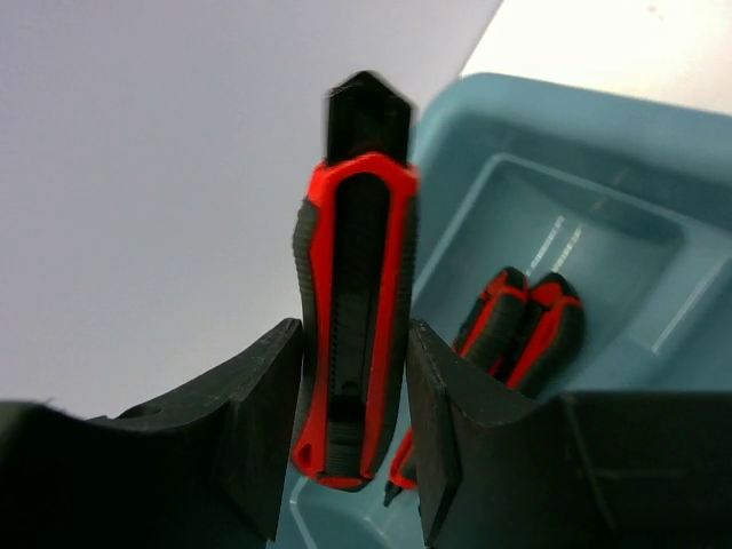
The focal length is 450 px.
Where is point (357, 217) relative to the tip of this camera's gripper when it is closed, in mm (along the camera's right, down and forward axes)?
(3, -32, -41)

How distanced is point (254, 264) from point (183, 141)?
105mm

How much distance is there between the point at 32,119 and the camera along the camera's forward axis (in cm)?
23.2

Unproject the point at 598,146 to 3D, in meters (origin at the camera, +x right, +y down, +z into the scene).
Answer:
(0.083, -0.049, 0.161)

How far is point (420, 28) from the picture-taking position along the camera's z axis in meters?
0.32

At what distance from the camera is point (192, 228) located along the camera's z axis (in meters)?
0.30

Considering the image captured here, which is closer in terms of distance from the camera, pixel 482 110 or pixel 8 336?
pixel 482 110

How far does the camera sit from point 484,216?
238 mm

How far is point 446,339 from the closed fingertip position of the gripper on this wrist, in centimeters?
11.1

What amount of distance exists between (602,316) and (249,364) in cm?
17.0

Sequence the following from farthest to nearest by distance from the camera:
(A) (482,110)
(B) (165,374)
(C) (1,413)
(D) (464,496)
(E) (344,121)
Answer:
(B) (165,374), (A) (482,110), (E) (344,121), (D) (464,496), (C) (1,413)

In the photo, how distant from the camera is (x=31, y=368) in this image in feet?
0.97

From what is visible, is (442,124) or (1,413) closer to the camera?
(1,413)

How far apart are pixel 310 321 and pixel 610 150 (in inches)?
4.83

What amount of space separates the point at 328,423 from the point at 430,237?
12.2 cm

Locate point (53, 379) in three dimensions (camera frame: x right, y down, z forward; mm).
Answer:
(-219, 68, 306)

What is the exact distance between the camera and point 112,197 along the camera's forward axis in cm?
26.9

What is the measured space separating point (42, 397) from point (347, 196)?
31.7 cm

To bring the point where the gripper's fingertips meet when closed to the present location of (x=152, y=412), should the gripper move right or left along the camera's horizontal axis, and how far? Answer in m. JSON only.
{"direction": "left", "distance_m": 0.030}

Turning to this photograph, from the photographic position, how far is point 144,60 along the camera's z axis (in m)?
0.24

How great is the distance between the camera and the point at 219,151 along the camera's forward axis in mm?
289

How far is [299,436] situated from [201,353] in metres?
0.23

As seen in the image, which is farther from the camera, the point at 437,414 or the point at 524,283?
the point at 524,283

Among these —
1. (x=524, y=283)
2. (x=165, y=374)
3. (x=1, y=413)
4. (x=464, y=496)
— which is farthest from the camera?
(x=165, y=374)

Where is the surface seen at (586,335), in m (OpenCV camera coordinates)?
(0.102, 0.026, 0.209)

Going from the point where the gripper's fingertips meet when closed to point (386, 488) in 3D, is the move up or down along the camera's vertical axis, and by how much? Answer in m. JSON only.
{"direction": "down", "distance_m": 0.106}

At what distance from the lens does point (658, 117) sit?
0.448 ft
